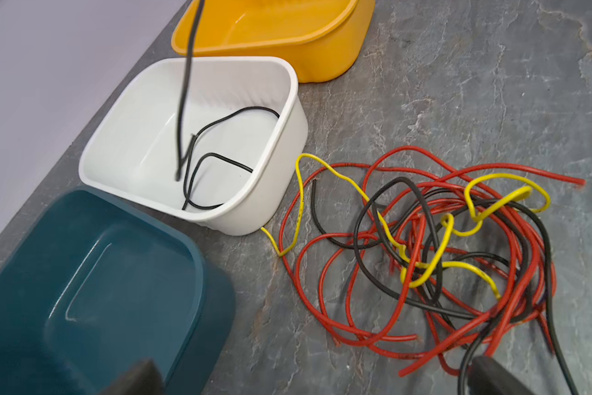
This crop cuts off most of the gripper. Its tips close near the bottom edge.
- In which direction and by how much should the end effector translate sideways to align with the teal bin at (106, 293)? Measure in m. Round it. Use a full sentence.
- The sideways correction needed to align the end effector with the teal bin at (106, 293) is 0.21 m to the left.
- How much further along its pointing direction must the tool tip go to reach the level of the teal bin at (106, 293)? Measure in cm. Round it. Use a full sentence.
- Looking down the gripper's axis, the fingertips are behind the teal bin at (106, 293) by 19 cm.
